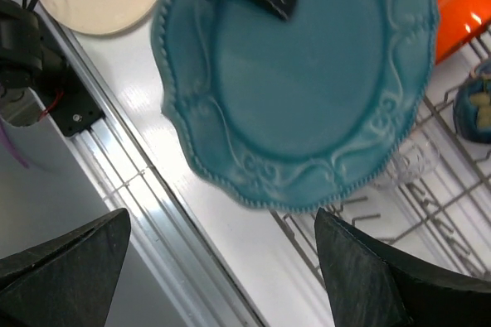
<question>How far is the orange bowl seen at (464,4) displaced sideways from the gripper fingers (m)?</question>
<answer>right: 0.24</answer>
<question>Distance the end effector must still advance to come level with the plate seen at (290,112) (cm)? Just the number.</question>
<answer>9</answer>
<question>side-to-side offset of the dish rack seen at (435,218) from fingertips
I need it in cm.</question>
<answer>right: 28</answer>
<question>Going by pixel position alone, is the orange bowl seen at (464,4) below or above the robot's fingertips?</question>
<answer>above</answer>
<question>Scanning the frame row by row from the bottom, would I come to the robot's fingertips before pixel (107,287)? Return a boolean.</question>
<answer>false</answer>
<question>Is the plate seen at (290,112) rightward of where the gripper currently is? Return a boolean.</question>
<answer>true</answer>
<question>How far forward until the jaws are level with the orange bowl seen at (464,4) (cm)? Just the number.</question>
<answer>27</answer>
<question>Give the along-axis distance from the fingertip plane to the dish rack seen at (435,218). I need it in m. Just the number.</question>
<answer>0.16</answer>
